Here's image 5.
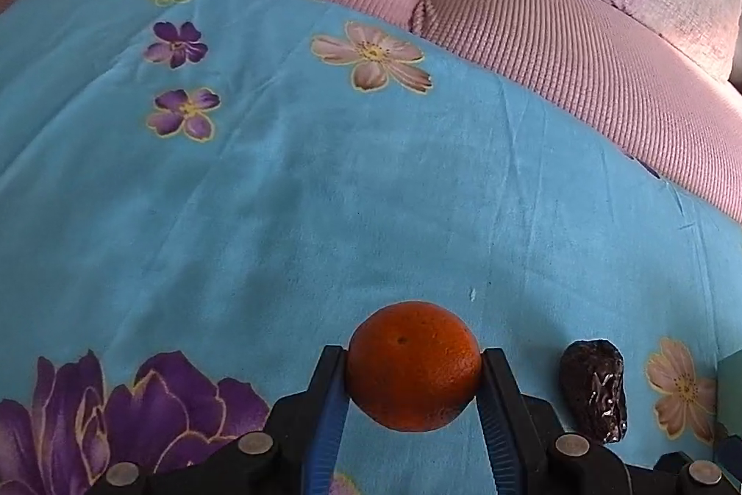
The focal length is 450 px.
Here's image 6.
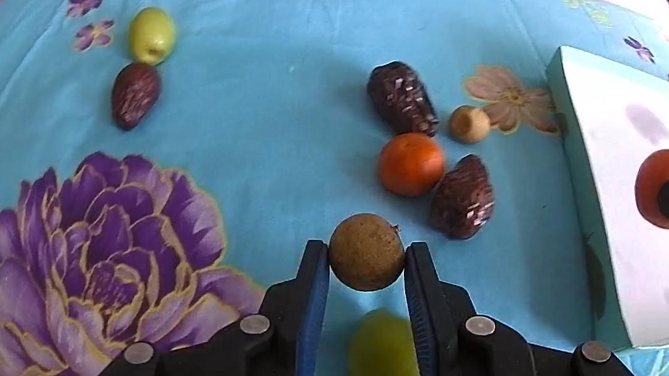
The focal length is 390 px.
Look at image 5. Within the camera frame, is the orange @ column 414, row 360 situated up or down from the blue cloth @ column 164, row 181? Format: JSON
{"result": "down"}

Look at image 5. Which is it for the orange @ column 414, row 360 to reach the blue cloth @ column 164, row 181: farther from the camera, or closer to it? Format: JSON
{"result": "farther"}

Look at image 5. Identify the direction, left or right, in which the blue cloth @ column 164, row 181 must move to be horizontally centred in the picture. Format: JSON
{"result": "right"}

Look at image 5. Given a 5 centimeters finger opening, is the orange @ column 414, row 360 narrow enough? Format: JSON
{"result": true}

